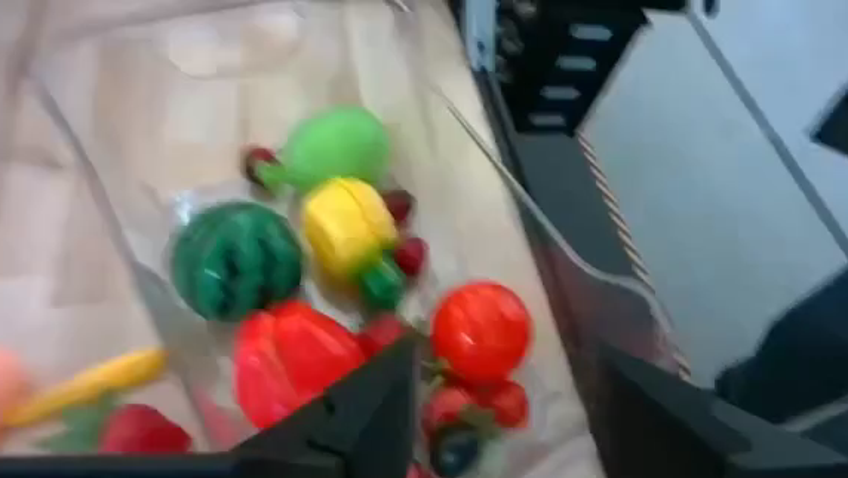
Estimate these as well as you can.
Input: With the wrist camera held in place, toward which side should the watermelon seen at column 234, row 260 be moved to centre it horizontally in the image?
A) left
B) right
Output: B) right
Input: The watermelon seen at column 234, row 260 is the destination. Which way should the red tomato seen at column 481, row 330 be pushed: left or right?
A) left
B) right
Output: A) left
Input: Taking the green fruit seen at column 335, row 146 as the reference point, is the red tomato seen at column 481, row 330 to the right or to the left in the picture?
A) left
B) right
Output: B) right
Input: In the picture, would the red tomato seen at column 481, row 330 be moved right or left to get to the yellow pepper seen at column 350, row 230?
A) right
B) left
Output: B) left
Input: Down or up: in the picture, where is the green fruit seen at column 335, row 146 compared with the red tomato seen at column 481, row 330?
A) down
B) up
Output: B) up
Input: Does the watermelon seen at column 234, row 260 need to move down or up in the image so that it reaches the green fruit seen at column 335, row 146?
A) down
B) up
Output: B) up
